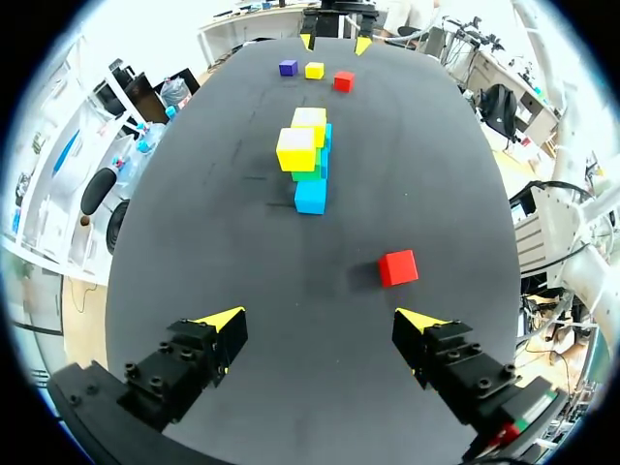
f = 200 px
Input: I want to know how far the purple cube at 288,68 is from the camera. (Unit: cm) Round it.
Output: It's about 32 cm away.
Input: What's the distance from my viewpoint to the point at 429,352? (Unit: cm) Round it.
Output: Its depth is about 6 cm.
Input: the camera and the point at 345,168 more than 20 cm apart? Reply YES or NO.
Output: YES
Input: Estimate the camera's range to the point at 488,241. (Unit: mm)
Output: I'd estimate 219 mm.
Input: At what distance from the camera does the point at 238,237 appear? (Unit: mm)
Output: 228 mm from the camera.
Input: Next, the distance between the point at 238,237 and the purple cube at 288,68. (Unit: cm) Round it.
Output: About 37 cm apart.
